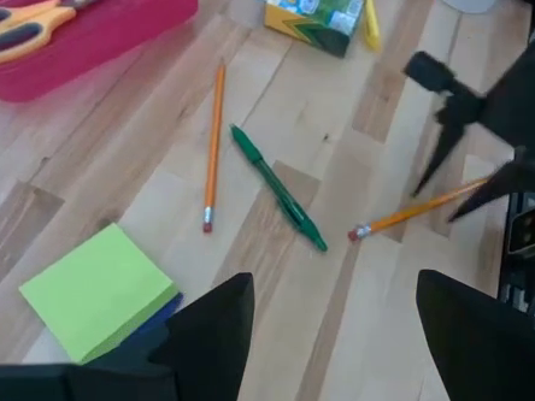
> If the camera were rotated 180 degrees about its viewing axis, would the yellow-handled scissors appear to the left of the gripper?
no
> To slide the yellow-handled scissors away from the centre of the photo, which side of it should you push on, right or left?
right
